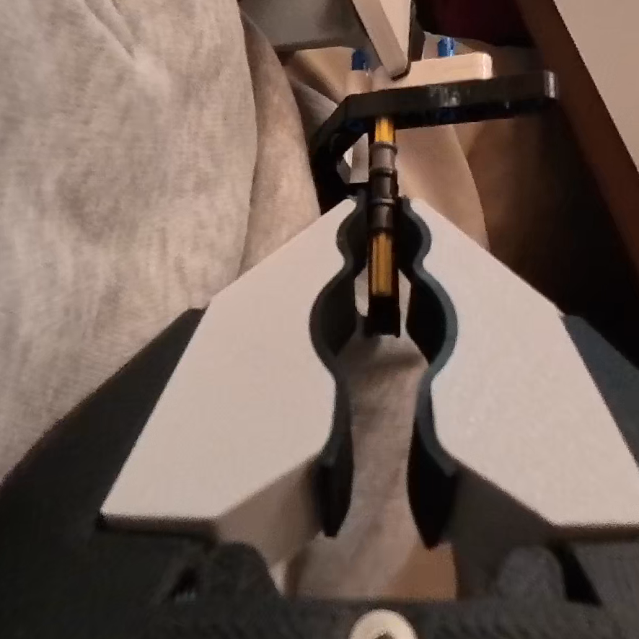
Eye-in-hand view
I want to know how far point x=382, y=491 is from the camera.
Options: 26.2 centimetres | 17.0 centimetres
17.0 centimetres
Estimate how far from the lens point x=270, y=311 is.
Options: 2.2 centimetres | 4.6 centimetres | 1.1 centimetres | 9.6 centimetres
9.6 centimetres
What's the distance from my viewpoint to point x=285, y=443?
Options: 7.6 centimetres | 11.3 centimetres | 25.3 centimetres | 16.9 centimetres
7.6 centimetres
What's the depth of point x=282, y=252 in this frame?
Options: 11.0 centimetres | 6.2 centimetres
11.0 centimetres
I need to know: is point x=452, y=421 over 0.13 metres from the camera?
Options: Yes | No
No
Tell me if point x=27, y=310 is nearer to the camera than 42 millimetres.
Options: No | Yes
No
